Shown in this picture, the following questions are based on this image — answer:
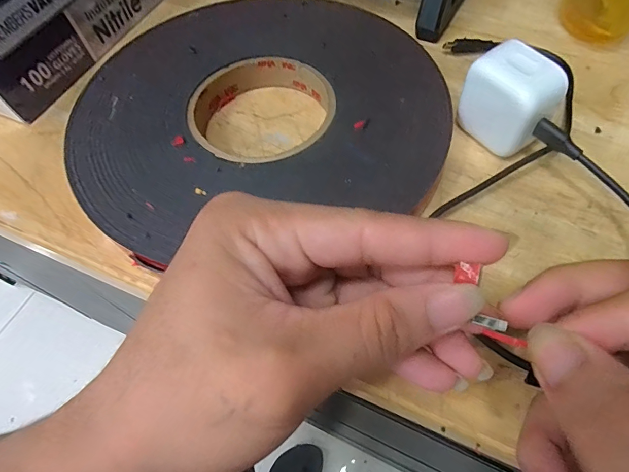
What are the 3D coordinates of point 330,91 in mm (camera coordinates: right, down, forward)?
(11, -82, 235)

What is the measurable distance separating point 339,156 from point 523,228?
4.07 inches

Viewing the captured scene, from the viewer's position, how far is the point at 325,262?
0.410ft

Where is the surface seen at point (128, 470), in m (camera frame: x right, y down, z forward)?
(-0.054, 0.069, 0.115)

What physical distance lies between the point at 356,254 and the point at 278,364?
0.136 feet

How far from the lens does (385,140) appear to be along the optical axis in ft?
0.70

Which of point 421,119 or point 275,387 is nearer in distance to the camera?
point 275,387

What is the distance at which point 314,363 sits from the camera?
107 mm

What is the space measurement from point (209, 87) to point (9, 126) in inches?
5.09

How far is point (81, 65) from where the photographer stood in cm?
28.6

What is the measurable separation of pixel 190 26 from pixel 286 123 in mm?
94

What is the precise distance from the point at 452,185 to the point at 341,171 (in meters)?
0.07

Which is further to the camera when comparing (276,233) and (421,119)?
(421,119)

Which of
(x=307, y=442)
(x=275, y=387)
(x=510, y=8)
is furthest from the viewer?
(x=307, y=442)

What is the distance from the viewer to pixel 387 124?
0.22 meters

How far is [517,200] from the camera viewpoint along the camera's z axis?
0.21 m

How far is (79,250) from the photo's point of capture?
0.22m

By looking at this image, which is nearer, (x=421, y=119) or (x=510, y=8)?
(x=421, y=119)

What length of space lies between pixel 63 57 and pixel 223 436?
10.68 inches

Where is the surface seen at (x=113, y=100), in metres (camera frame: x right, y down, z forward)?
(-0.114, -0.076, 0.246)

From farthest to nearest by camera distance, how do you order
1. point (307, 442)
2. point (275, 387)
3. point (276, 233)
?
point (307, 442) → point (276, 233) → point (275, 387)

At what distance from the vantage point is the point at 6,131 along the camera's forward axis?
268 millimetres

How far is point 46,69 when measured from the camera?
26.9 centimetres
